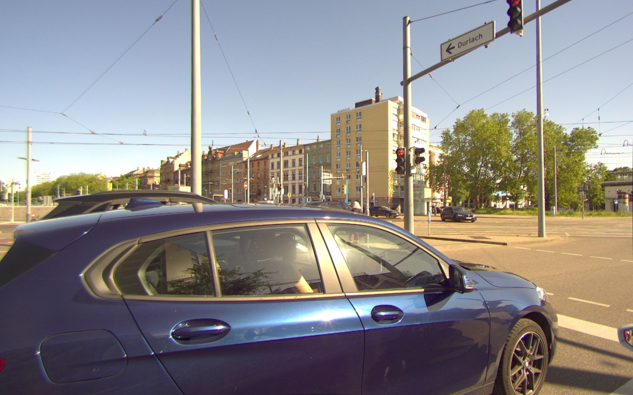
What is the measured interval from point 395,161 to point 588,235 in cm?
1071

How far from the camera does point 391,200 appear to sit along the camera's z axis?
69.4 m

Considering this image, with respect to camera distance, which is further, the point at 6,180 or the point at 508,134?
the point at 508,134

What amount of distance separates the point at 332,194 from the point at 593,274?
70780 mm

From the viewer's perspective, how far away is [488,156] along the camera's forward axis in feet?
199

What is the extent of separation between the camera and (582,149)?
6697 cm

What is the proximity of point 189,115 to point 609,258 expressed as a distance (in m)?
11.8

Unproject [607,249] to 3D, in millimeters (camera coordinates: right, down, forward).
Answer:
(9371, 1549, 10536)

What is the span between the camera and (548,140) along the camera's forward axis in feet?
199

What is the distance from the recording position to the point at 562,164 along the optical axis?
62.4 m

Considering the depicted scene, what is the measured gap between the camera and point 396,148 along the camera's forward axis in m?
10.3

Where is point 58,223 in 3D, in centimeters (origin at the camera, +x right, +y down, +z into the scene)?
(-115, 10, 143)

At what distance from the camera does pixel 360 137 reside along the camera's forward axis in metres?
72.3

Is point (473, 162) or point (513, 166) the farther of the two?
point (513, 166)

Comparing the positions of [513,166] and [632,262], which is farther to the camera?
[513,166]

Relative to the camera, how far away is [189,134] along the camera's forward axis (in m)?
8.45

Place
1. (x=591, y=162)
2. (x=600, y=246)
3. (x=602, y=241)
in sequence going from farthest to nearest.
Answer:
(x=591, y=162)
(x=602, y=241)
(x=600, y=246)

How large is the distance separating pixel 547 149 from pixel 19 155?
74.6 metres

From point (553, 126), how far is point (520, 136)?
612 inches

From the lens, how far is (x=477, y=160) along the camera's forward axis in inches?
2702

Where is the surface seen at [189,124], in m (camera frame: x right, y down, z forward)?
(-3.41, -1.90, 8.54)

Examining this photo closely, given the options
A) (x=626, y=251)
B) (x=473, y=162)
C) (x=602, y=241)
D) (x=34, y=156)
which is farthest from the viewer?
(x=473, y=162)

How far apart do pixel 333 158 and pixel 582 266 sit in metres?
70.8
